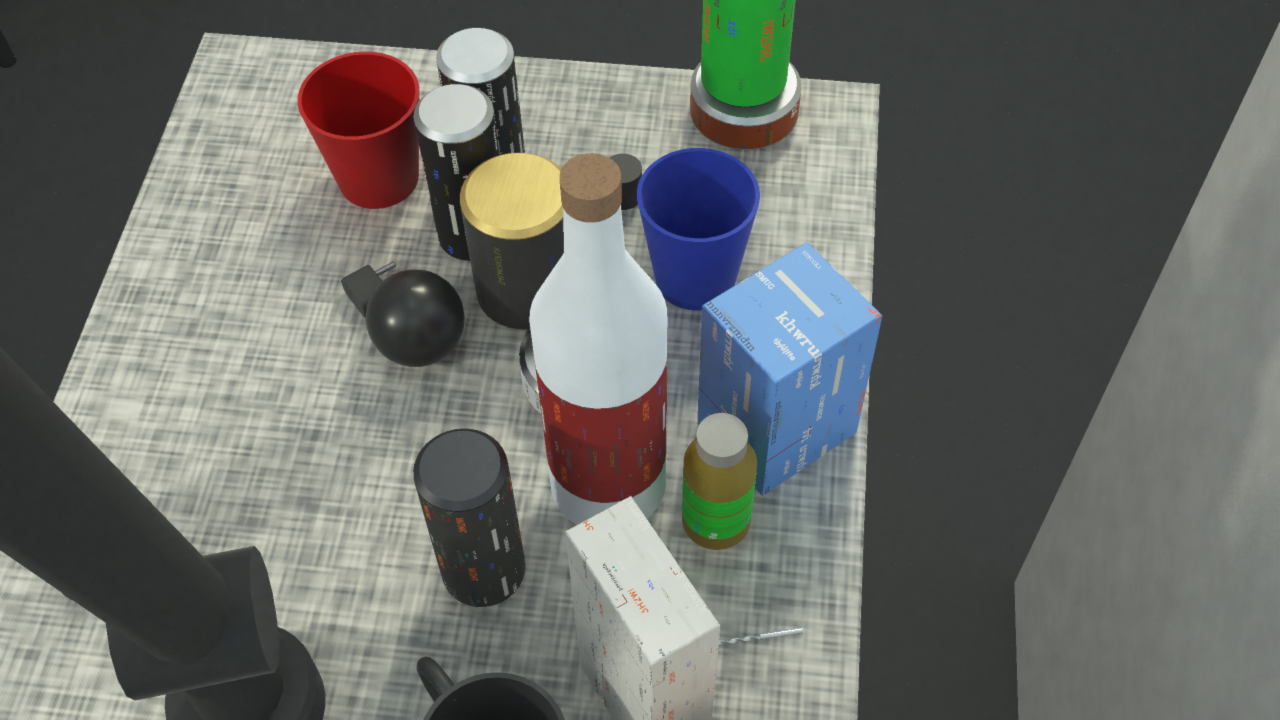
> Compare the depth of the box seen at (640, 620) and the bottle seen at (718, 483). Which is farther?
bottle
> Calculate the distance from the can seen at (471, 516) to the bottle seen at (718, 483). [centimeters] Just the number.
15.2
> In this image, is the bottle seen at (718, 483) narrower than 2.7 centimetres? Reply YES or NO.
NO
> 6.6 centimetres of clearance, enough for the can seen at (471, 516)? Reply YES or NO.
YES
